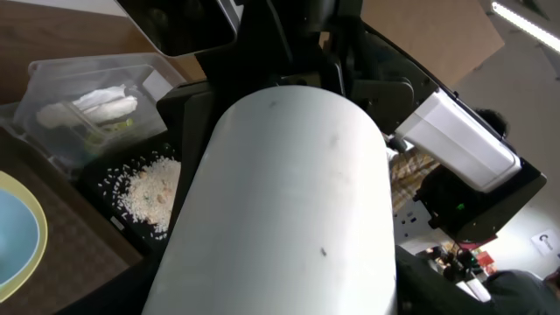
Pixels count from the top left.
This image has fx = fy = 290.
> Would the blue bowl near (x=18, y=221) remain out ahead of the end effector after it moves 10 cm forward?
yes
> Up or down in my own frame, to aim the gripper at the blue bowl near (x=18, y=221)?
down
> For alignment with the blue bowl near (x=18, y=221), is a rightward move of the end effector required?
no
